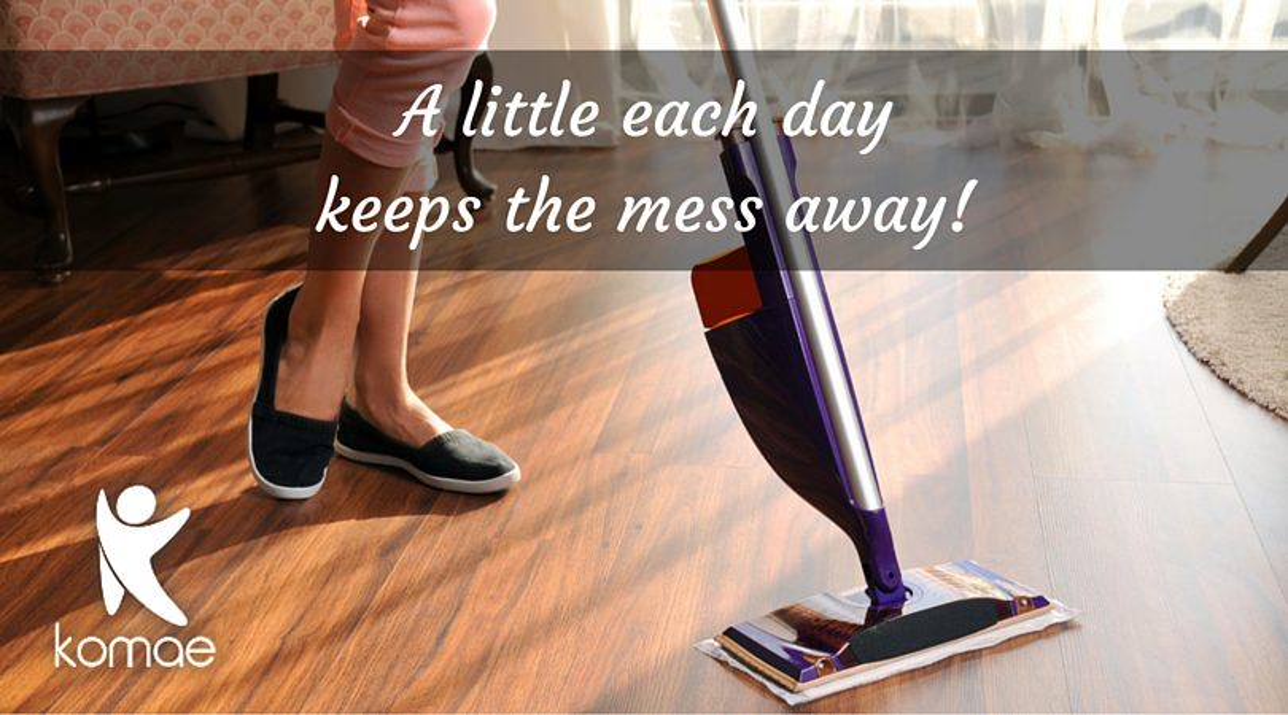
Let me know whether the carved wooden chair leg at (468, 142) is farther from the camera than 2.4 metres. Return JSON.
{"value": true}
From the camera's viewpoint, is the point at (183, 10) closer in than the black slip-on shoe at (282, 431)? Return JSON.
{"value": false}
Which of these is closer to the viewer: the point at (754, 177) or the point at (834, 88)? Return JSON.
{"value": "point at (754, 177)"}
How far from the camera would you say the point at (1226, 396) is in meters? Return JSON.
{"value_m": 2.92}
